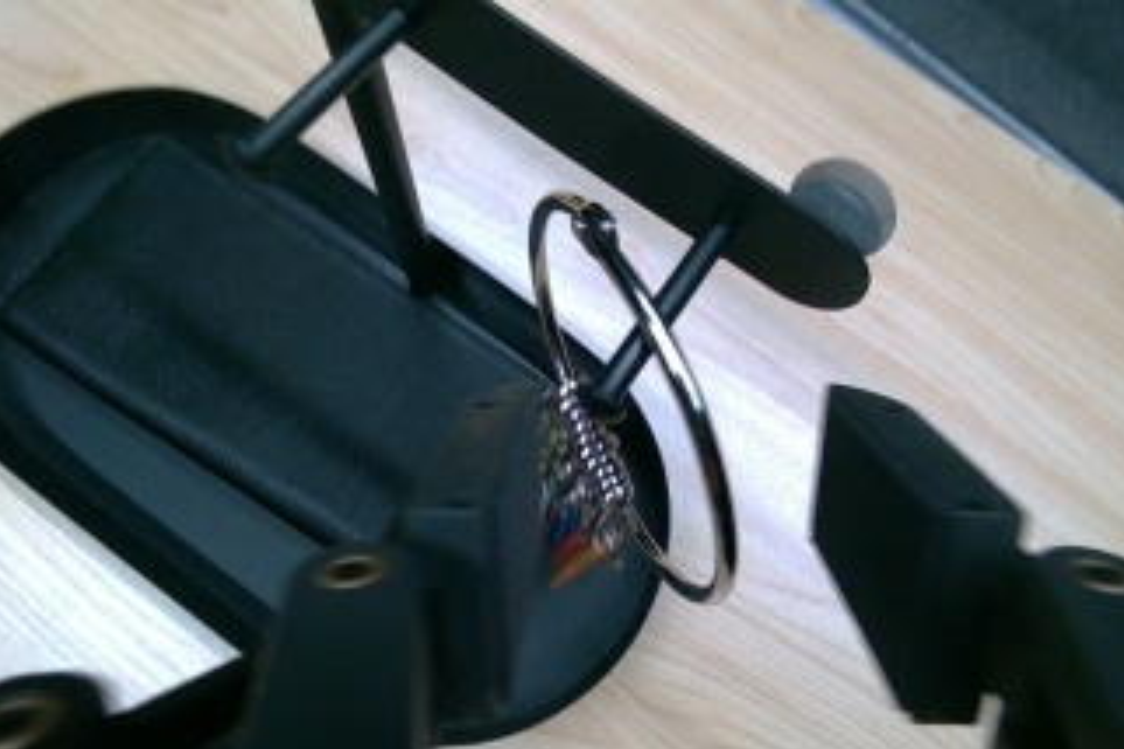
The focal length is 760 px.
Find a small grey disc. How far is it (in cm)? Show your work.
Position in the image: (845, 201)
Opposite edges: (807, 167), (892, 229)
Apparent size = sqrt((892 - 807)**2 + (229 - 167)**2) = 105 px
Physical size ~ 4.7 cm
Depth = focal length * physical size / apparent size = 760 * 4.7 / 105 = 34.0 cm
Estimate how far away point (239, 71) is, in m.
0.321
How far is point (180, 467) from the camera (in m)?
0.284
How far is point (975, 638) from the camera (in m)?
0.079
